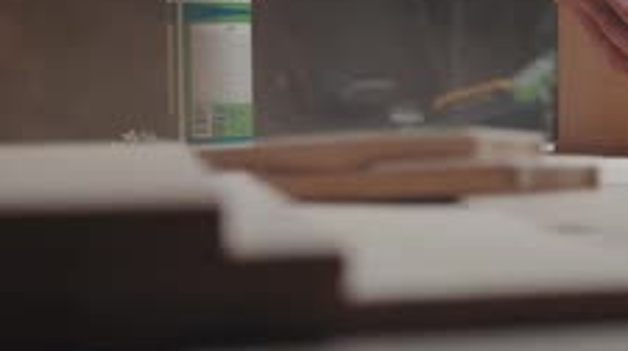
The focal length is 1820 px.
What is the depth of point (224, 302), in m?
0.85
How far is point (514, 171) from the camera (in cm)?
115.2
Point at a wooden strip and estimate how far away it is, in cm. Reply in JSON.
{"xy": [436, 179], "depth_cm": 113.1}
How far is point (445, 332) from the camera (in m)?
0.87
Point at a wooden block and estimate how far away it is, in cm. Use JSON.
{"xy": [495, 271], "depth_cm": 90.2}
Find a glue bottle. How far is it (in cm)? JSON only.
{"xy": [210, 48], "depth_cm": 151.5}
